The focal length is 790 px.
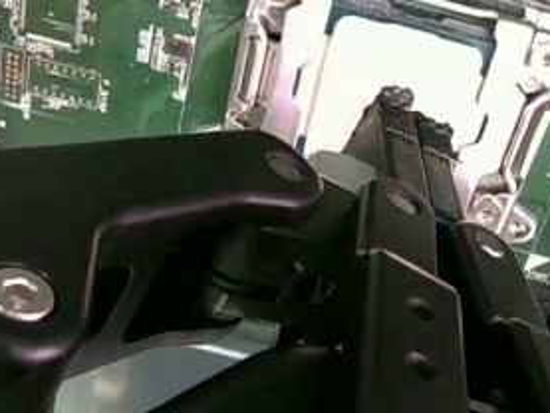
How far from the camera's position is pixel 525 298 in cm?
11.0

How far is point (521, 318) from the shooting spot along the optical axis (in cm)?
10.4

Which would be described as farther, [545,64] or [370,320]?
[545,64]

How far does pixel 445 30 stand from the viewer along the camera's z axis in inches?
7.67

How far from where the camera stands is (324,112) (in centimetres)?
20.6

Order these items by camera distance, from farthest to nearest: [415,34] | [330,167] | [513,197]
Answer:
[513,197]
[415,34]
[330,167]

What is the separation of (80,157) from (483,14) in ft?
0.424

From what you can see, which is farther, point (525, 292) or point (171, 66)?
point (171, 66)

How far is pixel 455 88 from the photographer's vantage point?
199 millimetres

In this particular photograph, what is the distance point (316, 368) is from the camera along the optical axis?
3.40 inches

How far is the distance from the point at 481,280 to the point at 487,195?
10.9cm

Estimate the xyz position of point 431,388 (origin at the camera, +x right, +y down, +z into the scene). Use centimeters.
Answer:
(1.6, 1.8, 7.8)

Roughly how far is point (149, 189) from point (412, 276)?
0.109 feet

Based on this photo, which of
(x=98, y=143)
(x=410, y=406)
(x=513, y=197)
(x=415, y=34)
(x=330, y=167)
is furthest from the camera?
(x=513, y=197)

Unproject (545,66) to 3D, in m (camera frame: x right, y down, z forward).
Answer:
(0.068, -0.035, 0.194)

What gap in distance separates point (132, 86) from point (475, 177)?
0.097 m

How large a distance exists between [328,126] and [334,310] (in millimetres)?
117

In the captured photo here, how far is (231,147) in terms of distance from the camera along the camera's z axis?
11.0 cm

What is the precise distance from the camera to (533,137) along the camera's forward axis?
8.07 inches

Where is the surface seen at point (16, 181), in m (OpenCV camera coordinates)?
(-0.028, -0.003, 0.087)

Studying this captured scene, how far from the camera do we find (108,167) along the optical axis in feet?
0.314

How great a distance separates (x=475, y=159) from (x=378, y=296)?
12.9cm

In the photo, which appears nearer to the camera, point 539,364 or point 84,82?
point 539,364
